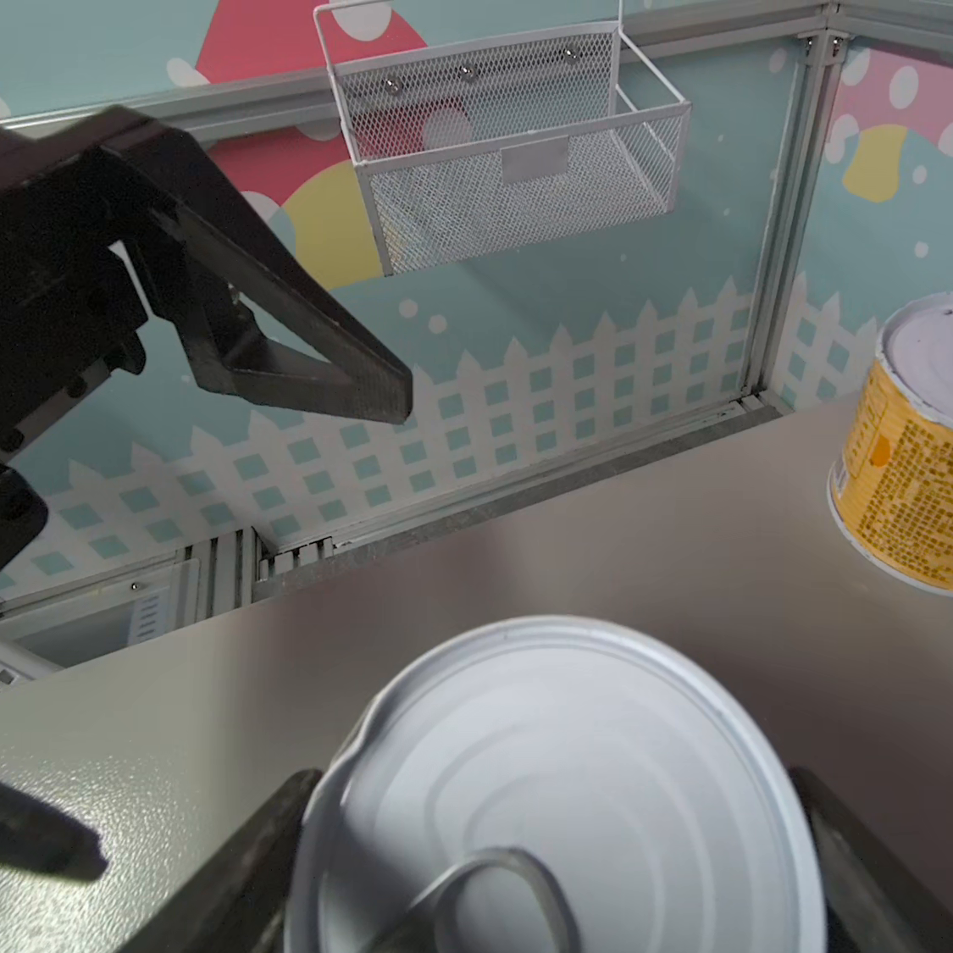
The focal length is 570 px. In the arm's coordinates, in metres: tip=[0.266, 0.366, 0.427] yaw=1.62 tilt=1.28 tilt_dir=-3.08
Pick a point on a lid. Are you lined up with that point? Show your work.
Lid: pixel (563, 818)
Where the gripper would land if lowered vertically: (547, 810)
Offset right in the picture ~ 0.003 m
Offset up in the picture ~ -0.005 m
Picture right, in the arm's axes = (cos(yaw), sin(yaw)) = (cos(1.62), sin(1.62)) = (-0.049, 0.999)
Picture up, in the arm's axes = (-sin(yaw), cos(yaw)) = (-0.999, -0.049)
Move = offset right * picture right + offset up * picture up = 0.003 * (-0.049, 0.999) + (-0.005) * (-0.999, -0.049) = (0.005, 0.003) m
New position = tip + move = (0.266, 0.366) + (0.005, 0.003) = (0.271, 0.369) m
Distance to move = sqrt(0.005**2 + 0.003**2) = 0.006 m
Lined up (within 0.02 m)? 0.006 < 0.02, so yes
